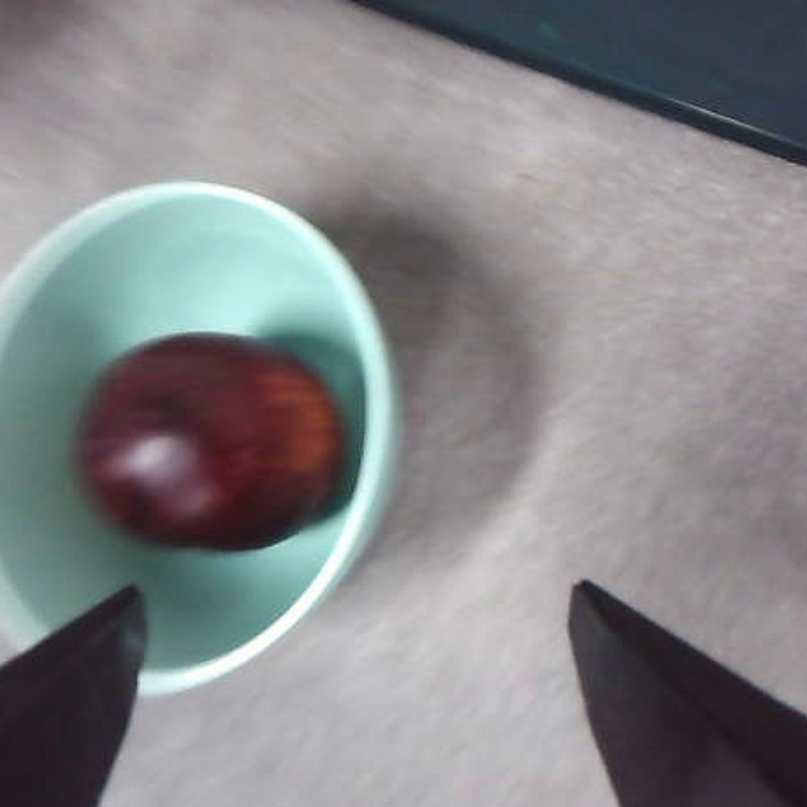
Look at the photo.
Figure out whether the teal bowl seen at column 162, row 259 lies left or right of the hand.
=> left
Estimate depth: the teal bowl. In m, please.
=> about 0.219 m
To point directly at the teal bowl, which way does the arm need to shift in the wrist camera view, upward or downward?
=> up
